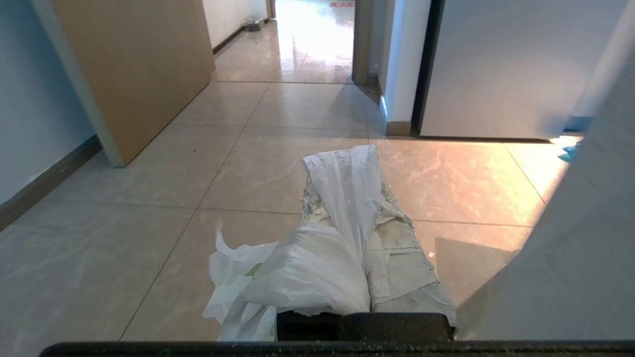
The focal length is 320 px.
Operator: Tell me if point column 171, row 207 is nearer to the camera than 2 metres. (Y/N)
Robot: Y
Operator: Tell me if point column 171, row 254 is nearer to the camera than 2 metres. (Y/N)
Robot: Y
Operator: Tell me if point column 241, row 199 is nearer to the camera than 1.5 metres. (Y/N)
Robot: Y
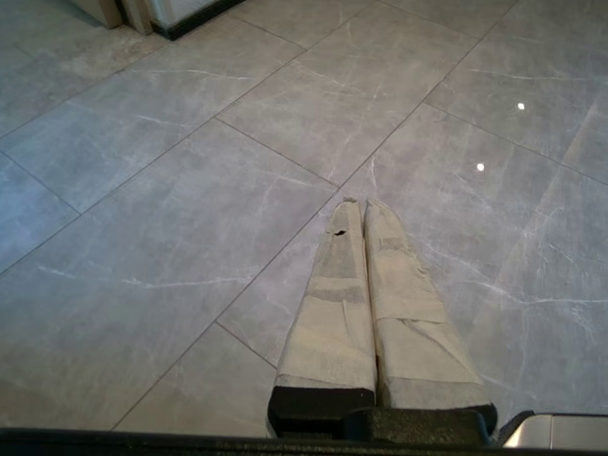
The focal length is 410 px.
Operator: Tell me if point column 253, row 53 is nearer to the camera than 0.6 metres. (Y/N)
Robot: N
Operator: Tell me if point column 204, row 160 is nearer to the camera than 0.6 metres. (Y/N)
Robot: N
Operator: Tell me if point column 189, row 429 is nearer to the camera than 0.98 metres. (Y/N)
Robot: Y
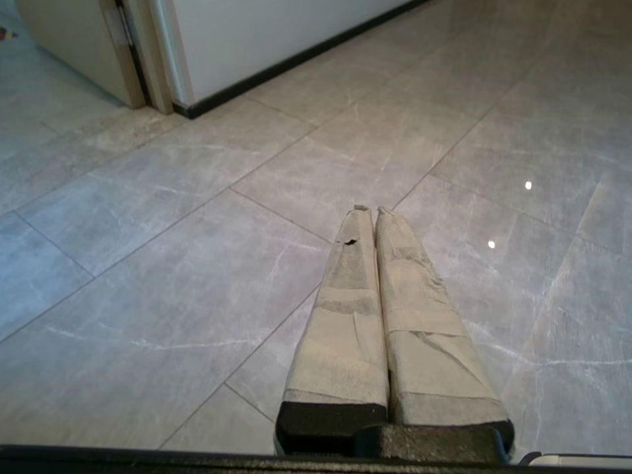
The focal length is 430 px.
Operator: Tell me if point column 35, row 384 is nearer to the camera than 1.1 metres. (Y/N)
Robot: Y
Operator: Tell me if point column 441, row 125 is nearer to the camera than 2 metres. (Y/N)
Robot: Y
Operator: Tell me if point column 246, row 125 is nearer to the camera than 1 metre. (Y/N)
Robot: N
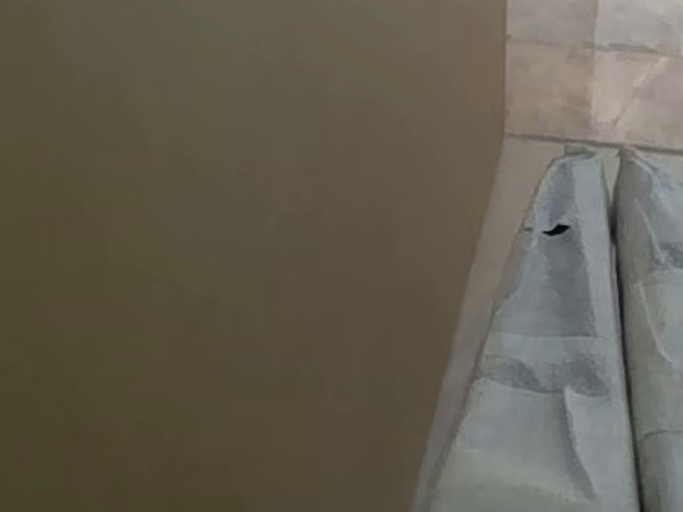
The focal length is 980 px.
Operator: Tell me if point column 30, row 290 is nearer to the camera than 0.1 metres. (Y/N)
Robot: N
Operator: Tell me if point column 344, row 251 is nearer to the camera than 1 metre. (Y/N)
Robot: Y
Operator: Tell me if point column 15, row 135 is nearer to the camera than 0.4 metres. (Y/N)
Robot: Y
